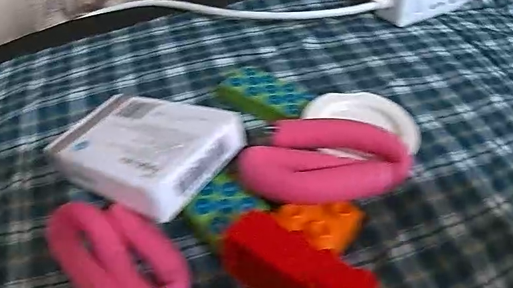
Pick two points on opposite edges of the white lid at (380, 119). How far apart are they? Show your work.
True size ≈ 6.5 cm
Opposite edges: (316, 98), (419, 133)
Size in pixels = √((419 - 316)² + (133 - 98)²) = 109 px
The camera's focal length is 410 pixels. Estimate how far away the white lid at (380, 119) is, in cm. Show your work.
Distance = focal length × true size / size in pixels = 410 × 6.5 / 109 = 24.4 cm
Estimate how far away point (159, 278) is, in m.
0.174
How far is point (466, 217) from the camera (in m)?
0.206
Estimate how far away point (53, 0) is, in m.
0.335
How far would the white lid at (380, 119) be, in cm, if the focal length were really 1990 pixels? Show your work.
Distance = focal length × true size / size in pixels = 1990 × 6.5 / 109 = 118.7 cm
